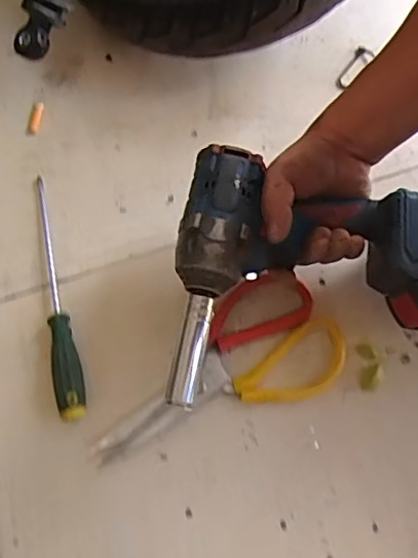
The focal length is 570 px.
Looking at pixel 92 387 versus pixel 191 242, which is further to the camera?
pixel 92 387

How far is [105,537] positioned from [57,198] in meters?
0.298

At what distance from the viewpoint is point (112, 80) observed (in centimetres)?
60.7

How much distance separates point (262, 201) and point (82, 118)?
24.7 centimetres

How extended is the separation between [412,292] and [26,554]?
35.3 cm

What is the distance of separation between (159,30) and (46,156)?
0.559ft

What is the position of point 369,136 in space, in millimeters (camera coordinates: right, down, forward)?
(130, -116, 454)

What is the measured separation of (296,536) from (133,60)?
1.599ft

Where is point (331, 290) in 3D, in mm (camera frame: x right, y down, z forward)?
(112, 8, 533)

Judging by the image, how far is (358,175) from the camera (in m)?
0.470

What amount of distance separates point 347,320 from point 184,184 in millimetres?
204

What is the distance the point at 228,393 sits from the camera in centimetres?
50.1

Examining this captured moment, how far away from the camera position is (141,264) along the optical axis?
1.788 ft

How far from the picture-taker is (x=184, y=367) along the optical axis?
1.431ft

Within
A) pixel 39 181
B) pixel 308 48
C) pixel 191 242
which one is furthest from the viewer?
pixel 308 48

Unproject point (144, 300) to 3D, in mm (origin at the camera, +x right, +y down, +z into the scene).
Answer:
(-60, 17, 538)

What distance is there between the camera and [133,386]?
51.3 cm

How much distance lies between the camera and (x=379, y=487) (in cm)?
49.0

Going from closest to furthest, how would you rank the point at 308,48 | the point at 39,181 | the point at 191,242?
the point at 191,242 < the point at 39,181 < the point at 308,48

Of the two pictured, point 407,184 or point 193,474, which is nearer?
point 193,474

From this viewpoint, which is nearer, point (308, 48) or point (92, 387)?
point (92, 387)

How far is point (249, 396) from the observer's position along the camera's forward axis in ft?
1.646

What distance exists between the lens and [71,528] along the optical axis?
18.59 inches
